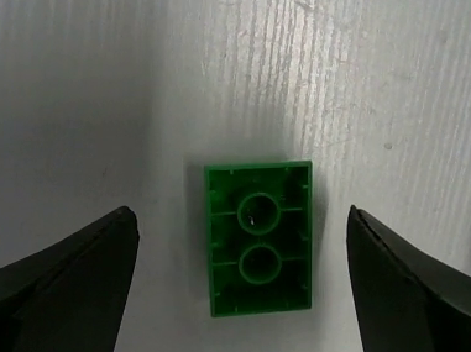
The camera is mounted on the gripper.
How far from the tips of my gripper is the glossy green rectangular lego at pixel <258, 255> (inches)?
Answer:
0.5
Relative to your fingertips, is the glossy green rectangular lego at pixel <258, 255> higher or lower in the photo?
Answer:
lower
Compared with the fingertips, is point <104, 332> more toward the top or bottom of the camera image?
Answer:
bottom
